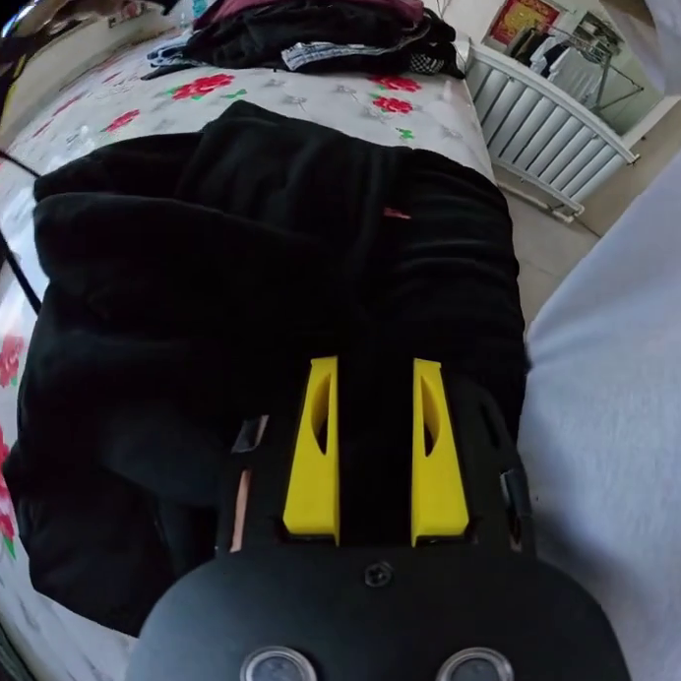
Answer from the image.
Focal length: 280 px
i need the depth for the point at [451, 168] ~30.0 centimetres.
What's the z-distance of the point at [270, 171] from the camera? ~24.0 centimetres.
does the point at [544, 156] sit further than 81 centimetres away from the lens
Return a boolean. True
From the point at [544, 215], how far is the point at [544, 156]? ~53.4 centimetres.
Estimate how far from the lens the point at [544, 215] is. ~169.3 centimetres.
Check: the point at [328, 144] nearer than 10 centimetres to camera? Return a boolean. False
